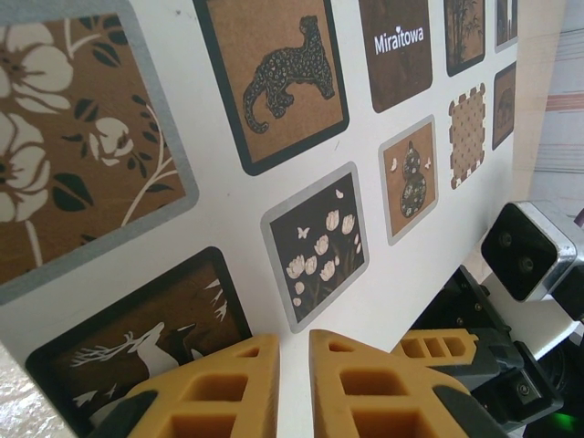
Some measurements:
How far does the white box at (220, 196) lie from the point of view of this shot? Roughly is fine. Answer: Around 76 millimetres.
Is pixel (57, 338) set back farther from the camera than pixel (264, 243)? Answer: Nope.
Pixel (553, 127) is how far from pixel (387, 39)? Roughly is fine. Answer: Around 678 millimetres.
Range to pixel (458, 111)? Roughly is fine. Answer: Around 150 millimetres.
